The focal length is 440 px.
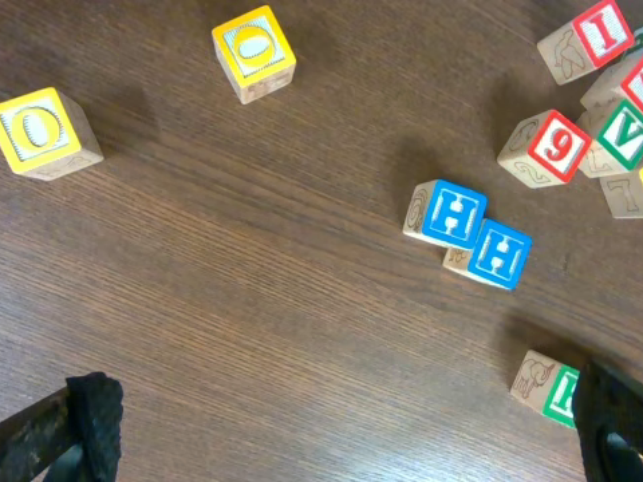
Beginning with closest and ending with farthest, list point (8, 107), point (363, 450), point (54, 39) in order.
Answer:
1. point (8, 107)
2. point (54, 39)
3. point (363, 450)

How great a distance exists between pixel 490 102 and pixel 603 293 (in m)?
0.14

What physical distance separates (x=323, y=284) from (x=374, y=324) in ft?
0.12

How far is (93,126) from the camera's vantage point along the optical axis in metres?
0.22

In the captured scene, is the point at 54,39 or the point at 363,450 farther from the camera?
the point at 363,450

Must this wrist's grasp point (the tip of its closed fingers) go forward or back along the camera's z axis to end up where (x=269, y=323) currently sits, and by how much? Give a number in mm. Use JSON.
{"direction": "forward", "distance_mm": 146}

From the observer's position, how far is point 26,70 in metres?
0.22

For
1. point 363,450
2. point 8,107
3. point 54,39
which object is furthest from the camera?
point 363,450

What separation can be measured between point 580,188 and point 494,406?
0.15 m

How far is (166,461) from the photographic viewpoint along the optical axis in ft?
0.77

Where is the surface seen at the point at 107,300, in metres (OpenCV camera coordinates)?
(-0.111, 0.031, 0.228)

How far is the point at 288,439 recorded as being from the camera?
245mm

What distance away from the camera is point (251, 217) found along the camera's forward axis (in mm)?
238

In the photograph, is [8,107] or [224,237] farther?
[224,237]

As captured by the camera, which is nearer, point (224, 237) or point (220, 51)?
point (220, 51)

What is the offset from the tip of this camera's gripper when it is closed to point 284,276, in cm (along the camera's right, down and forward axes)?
(-2.2, -1.4, 14.6)

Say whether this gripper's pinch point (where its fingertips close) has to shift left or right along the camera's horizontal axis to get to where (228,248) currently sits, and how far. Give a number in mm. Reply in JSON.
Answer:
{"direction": "left", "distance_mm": 52}

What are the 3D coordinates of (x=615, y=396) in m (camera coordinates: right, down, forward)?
(0.052, 0.028, 0.074)

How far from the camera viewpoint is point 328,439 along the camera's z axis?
9.76 inches

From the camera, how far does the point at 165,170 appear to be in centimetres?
23.0

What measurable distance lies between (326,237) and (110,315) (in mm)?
121

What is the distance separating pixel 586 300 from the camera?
0.887 ft

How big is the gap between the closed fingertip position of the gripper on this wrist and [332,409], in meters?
0.17

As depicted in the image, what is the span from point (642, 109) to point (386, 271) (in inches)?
6.73

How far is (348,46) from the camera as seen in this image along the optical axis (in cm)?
24.4

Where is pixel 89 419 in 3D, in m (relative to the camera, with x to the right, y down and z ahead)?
(-0.041, 0.032, 0.078)

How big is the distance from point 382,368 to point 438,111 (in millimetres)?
154
